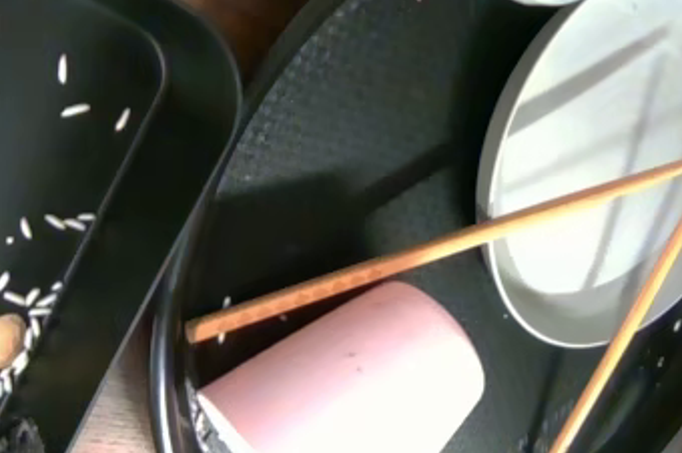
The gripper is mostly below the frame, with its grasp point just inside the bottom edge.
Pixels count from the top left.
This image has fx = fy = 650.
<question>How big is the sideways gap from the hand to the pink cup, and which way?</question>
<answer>left: 0.4 inches</answer>
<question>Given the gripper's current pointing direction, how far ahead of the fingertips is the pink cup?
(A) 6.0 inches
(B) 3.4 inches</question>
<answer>(B) 3.4 inches</answer>
